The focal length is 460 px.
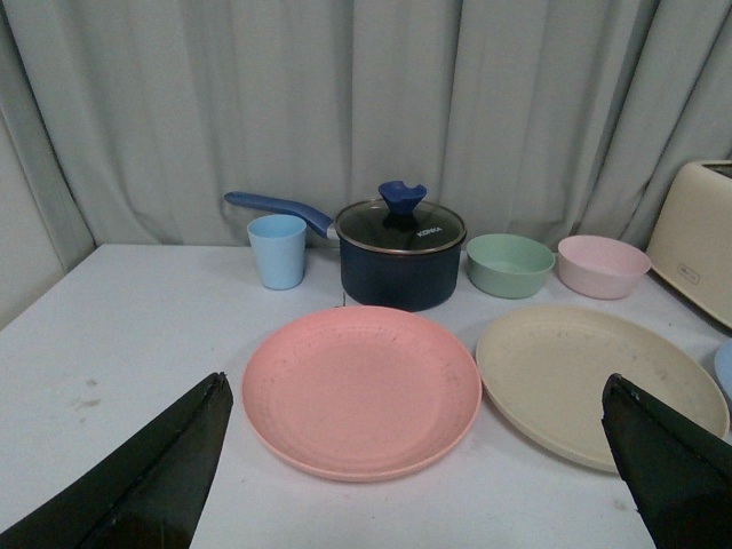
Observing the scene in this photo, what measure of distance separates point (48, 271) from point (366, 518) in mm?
552

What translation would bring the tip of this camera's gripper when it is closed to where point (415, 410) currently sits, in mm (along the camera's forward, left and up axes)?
(333, -39, -101)

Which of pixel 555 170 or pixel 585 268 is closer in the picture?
pixel 585 268

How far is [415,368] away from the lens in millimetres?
484

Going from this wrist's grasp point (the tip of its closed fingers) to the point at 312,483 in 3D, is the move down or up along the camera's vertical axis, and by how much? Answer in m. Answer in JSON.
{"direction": "down", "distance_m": 0.143}

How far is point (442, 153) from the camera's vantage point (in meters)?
0.622

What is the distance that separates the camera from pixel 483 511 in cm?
35.0

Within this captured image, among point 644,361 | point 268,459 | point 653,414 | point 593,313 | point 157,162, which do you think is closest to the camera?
point 653,414

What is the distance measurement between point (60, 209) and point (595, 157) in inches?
29.73

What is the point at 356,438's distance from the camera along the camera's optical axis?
405 millimetres

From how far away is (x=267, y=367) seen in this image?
46.7 cm

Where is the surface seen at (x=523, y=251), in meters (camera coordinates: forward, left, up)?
(0.668, -0.231, 0.044)

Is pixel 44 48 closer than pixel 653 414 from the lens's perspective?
No

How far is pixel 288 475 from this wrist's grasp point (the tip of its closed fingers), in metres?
0.317

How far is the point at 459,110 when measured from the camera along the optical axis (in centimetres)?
57.8

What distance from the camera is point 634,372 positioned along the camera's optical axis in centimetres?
47.5

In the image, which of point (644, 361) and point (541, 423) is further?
point (644, 361)

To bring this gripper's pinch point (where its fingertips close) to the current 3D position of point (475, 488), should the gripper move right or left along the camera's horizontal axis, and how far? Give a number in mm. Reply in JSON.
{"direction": "right", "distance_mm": 80}

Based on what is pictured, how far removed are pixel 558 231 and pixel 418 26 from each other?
14.27 inches

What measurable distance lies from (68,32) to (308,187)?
13.14 inches

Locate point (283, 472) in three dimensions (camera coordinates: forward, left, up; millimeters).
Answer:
(379, 69, -160)

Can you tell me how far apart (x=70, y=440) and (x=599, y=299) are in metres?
0.626

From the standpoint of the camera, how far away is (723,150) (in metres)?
0.608

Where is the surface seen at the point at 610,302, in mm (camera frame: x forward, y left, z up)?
(605, -326, -28)

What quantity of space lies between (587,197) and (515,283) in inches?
7.81

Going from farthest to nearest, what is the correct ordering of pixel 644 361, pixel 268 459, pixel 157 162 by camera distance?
pixel 157 162 → pixel 644 361 → pixel 268 459

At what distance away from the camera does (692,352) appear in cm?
51.6
